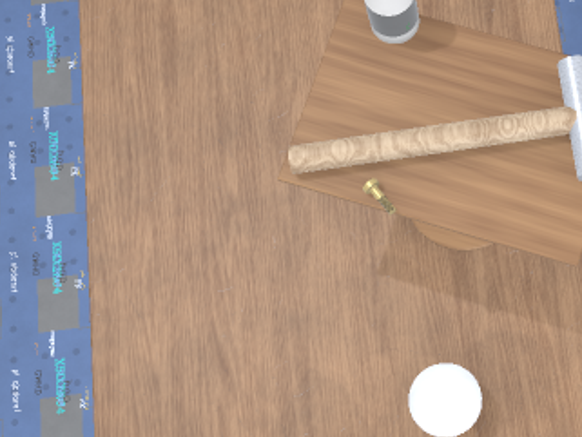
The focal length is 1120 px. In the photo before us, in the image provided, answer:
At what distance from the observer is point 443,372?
1.084m

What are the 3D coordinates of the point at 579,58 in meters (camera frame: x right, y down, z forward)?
(0.255, -0.143, 0.974)

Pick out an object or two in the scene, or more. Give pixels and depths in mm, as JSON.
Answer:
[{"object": "bottle", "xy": [390, 0], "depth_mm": 966}]

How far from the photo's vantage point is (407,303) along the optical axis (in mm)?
1175

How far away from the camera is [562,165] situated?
97.6 centimetres

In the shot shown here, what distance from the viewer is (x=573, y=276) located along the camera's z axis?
115.0cm

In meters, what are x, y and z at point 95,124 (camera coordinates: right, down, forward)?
(-0.212, -0.104, 1.296)

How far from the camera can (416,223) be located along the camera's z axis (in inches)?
46.81

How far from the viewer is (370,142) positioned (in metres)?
0.988

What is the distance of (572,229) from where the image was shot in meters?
0.959

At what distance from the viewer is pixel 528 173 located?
98.0 cm
